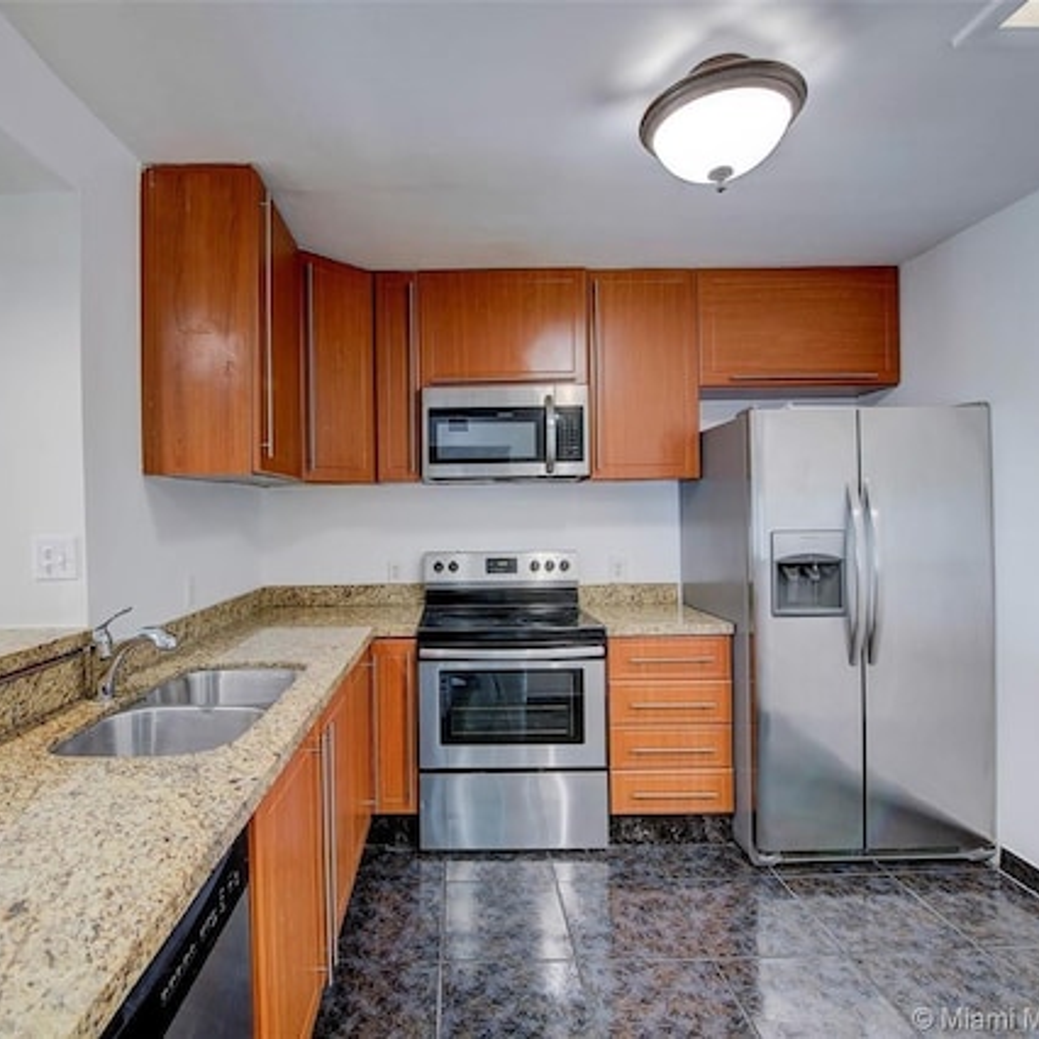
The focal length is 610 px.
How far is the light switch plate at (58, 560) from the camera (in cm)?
155.6
